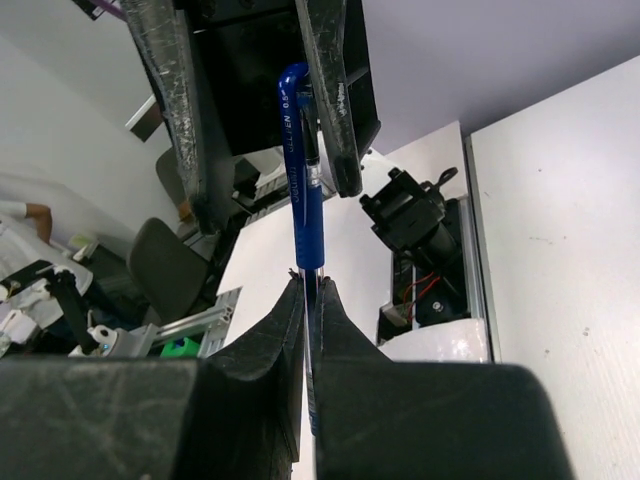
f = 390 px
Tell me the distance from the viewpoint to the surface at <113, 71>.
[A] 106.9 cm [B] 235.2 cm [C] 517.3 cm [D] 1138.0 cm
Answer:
B
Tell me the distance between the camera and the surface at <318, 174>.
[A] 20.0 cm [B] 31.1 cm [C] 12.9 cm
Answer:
C
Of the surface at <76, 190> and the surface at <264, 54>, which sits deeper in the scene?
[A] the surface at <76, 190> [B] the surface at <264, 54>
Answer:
A
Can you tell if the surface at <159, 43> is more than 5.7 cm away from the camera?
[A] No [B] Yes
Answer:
B
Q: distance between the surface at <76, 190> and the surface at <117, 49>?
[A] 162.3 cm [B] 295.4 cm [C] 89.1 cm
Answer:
C
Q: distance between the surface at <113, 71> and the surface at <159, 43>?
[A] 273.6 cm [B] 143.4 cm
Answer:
A
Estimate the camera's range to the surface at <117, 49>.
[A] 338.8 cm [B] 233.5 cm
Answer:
B
